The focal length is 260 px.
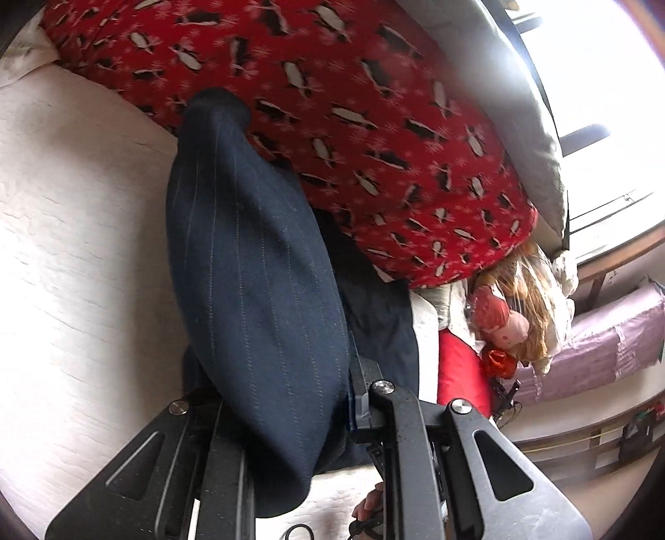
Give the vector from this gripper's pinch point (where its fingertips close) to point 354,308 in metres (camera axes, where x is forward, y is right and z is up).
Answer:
(0.209, 0.039, -0.016)

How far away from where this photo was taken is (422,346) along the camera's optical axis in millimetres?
482

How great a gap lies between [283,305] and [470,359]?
758 millimetres

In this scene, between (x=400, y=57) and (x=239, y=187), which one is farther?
(x=400, y=57)

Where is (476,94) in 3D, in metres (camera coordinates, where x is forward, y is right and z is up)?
(0.190, 0.164, 0.193)

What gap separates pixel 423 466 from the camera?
0.144 ft

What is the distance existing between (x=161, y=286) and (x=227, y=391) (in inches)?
6.83

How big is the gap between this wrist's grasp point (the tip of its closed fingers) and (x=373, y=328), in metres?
0.230

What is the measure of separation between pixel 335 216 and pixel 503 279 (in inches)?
25.14

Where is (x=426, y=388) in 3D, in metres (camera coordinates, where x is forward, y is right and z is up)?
(0.453, 0.205, -0.238)

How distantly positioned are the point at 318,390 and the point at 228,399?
0.100ft

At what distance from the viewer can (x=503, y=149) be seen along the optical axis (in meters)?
0.248

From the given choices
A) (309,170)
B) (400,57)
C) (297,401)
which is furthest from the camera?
(309,170)

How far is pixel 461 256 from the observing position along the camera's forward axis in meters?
0.447

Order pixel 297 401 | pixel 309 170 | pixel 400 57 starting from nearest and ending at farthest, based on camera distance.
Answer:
pixel 297 401
pixel 400 57
pixel 309 170

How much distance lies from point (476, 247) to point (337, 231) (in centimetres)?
27.0

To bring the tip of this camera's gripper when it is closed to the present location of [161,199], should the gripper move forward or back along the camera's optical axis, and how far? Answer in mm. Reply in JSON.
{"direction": "forward", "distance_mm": 80}

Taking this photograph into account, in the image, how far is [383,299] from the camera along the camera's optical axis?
37.2 cm

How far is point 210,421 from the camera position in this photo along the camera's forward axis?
0.210 ft

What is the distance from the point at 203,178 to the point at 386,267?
1.435 feet

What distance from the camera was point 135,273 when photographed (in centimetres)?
17.7

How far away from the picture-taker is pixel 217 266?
0.265 ft

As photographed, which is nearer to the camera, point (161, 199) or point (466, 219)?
point (161, 199)

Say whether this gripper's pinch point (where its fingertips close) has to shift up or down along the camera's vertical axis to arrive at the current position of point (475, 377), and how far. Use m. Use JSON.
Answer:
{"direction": "down", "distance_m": 0.297}

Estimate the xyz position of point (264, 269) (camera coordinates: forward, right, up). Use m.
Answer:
(0.089, -0.022, 0.001)

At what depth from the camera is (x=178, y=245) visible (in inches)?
3.24
